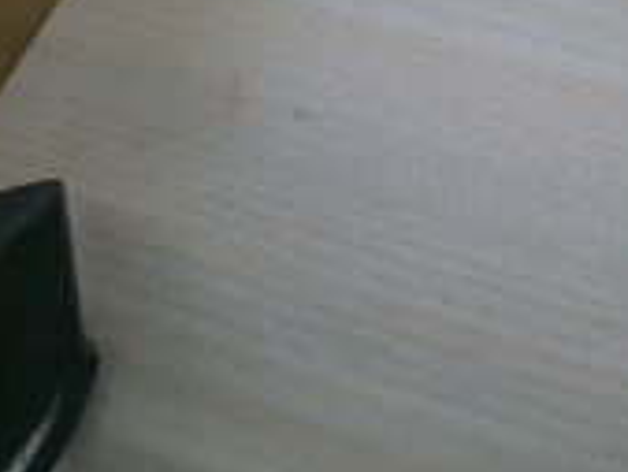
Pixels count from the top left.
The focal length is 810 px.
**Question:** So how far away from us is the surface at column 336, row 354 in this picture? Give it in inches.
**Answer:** 3.9 inches

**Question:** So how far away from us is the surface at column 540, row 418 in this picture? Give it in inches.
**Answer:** 3.7 inches

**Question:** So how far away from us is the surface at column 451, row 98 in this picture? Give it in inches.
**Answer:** 4.3 inches

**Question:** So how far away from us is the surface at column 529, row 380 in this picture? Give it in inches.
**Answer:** 3.8 inches

